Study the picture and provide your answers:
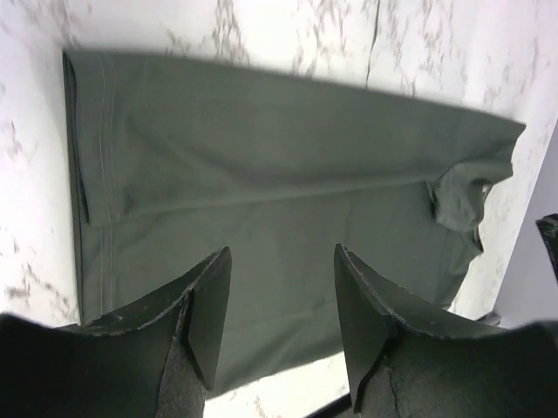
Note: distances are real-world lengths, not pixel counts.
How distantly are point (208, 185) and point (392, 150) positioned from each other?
0.726 feet

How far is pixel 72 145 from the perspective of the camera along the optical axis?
215mm

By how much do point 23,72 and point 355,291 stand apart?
0.216 m

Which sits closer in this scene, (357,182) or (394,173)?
(357,182)

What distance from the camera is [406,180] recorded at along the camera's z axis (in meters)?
0.418

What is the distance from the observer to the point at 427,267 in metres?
0.526

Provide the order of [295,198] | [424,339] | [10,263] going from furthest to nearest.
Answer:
1. [295,198]
2. [10,263]
3. [424,339]

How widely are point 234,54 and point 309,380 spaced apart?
1.300 ft

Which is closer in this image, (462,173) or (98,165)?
(98,165)

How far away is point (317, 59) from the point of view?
0.296 meters

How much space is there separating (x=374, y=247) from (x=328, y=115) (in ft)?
0.622

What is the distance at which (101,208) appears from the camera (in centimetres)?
23.6

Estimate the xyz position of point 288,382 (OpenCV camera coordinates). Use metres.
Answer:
(0.005, 0.215, 0.423)

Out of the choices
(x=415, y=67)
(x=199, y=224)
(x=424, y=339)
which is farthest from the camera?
(x=415, y=67)

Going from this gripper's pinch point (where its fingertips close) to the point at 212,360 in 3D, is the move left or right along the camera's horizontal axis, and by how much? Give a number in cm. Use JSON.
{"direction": "left", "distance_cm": 2.2}

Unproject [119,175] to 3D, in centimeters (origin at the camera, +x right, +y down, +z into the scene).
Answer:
(-11.4, -2.4, 23.6)

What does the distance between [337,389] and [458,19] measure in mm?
505

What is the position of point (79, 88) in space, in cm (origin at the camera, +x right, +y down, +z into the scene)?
(-12.5, -7.5, 20.7)

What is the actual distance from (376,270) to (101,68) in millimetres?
375

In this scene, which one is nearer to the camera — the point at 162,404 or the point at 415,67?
the point at 162,404

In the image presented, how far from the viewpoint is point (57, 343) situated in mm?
41

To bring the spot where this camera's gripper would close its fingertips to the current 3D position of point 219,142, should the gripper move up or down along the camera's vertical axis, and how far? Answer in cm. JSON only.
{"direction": "up", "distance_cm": 7.2}

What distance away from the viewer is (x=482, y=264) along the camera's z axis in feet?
2.119

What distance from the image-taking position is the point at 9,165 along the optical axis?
0.658 feet

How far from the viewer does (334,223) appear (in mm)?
375

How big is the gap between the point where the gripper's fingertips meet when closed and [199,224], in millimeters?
151

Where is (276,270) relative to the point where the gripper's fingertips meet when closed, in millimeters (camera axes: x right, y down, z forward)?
(-6, 43, 201)
